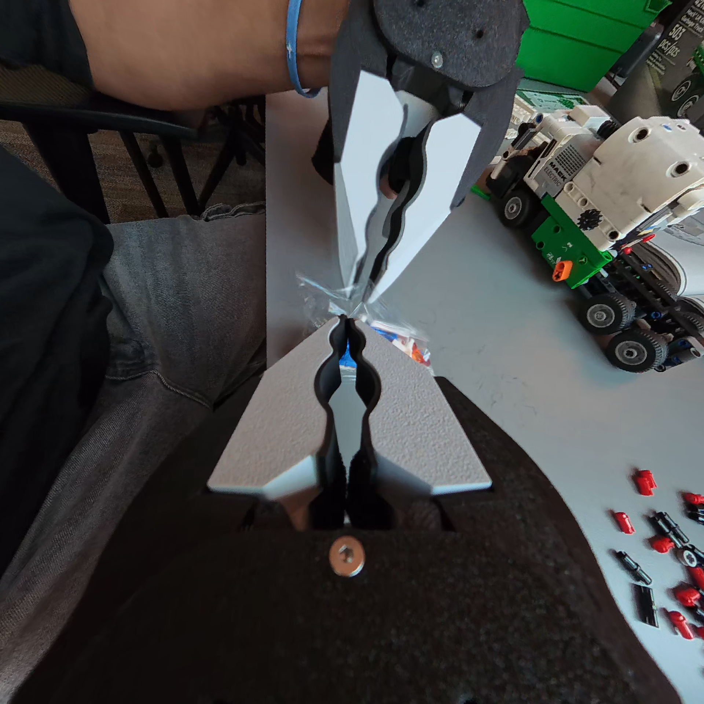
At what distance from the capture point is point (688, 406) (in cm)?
21.7

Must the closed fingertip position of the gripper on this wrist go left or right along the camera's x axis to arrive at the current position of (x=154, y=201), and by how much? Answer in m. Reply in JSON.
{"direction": "left", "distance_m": 0.551}

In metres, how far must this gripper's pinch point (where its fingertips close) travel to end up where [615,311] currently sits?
0.199

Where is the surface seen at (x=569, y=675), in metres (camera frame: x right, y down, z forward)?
(0.028, 0.042, 0.038)

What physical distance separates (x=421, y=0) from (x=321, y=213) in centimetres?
12.4

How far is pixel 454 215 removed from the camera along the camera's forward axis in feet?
0.869

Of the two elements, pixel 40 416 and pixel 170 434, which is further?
pixel 170 434

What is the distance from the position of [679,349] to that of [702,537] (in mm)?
115

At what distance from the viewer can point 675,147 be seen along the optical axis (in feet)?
0.564

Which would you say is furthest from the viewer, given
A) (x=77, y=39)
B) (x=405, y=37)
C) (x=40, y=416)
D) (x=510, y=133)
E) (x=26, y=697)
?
(x=510, y=133)

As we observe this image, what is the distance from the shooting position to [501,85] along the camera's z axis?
0.475 ft

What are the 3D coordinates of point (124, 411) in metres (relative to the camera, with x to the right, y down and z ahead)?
(-0.194, 0.051, 0.252)

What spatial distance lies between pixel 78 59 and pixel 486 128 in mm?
325

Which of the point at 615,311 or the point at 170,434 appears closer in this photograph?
the point at 615,311

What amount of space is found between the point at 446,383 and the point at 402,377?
0.014m

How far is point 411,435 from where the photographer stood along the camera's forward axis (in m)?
0.076

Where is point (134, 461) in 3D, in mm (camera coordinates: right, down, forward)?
(-181, 91, 246)

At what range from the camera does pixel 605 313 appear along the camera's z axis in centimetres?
21.7

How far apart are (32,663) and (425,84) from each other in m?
0.399

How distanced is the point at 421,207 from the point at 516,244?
160mm

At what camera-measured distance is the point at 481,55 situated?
0.452 feet

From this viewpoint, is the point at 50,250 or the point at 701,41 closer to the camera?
the point at 50,250

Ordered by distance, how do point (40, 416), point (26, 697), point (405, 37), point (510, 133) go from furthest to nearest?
1. point (510, 133)
2. point (40, 416)
3. point (405, 37)
4. point (26, 697)

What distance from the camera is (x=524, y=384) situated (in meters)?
0.198

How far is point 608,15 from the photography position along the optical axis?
38.2cm

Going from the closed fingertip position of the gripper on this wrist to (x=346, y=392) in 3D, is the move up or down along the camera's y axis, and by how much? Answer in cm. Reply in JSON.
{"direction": "down", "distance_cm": 3.8}

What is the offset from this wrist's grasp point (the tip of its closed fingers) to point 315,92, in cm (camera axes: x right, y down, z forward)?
(-2.9, -19.3, 8.5)
